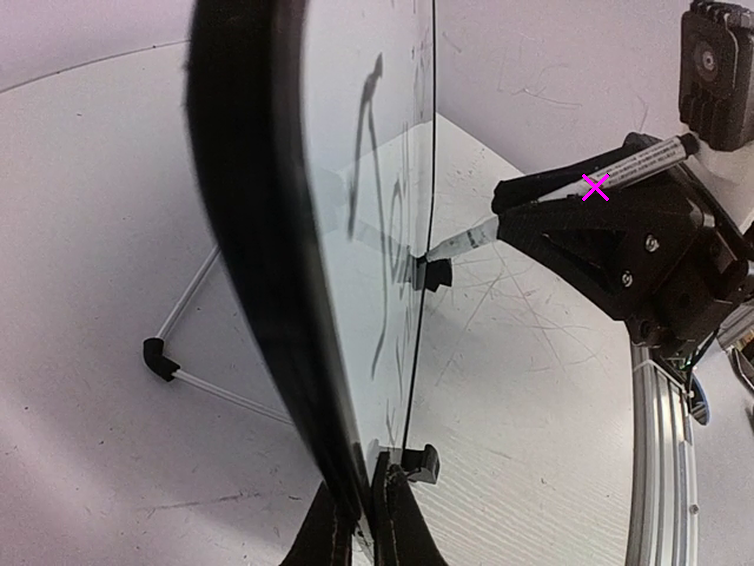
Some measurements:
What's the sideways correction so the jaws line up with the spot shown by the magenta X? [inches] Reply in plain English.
Roughly 3.6 inches right for the spot shown by the magenta X.
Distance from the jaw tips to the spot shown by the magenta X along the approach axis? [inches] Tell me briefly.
About 3.2 inches, forward only.
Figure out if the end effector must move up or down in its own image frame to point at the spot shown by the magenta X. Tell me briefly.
Up, in its own frame.
